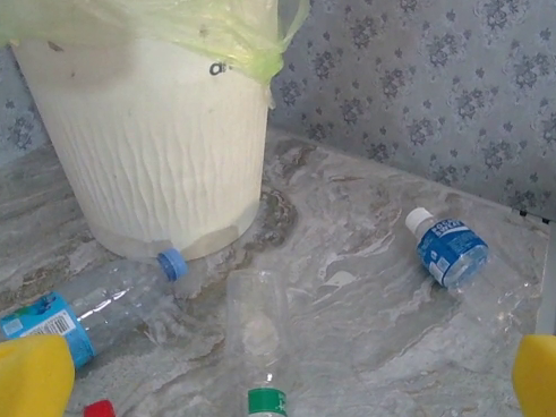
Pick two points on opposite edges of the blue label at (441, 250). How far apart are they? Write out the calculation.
Actual size: about 6.0 cm
Opposite edges: (425, 265), (468, 229)
Size in pixels = sqrt((468 - 425)^2 + (265 - 229)^2) = 56 px
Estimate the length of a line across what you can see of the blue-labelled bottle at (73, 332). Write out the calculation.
Actual size: about 6.9 cm
Opposite edges: (54, 291), (88, 362)
Size in pixels = sqrt((88 - 54)^2 + (362 - 291)^2) = 79 px
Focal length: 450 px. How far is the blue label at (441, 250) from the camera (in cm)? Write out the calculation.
Depth = focal length * actual size / size in pixels = 450 * 6.0 / 56 = 48.2 cm
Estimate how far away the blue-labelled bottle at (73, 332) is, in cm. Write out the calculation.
Depth = focal length * actual size / size in pixels = 450 * 6.9 / 79 = 39.3 cm
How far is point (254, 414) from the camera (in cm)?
33.2
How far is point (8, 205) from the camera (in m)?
0.567
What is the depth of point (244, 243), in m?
0.533
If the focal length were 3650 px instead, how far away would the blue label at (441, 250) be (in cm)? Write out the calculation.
Depth = focal length * actual size / size in pixels = 3650 * 6.0 / 56 = 391.1 cm
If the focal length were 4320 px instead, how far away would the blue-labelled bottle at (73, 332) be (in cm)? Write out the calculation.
Depth = focal length * actual size / size in pixels = 4320 * 6.9 / 79 = 377.3 cm
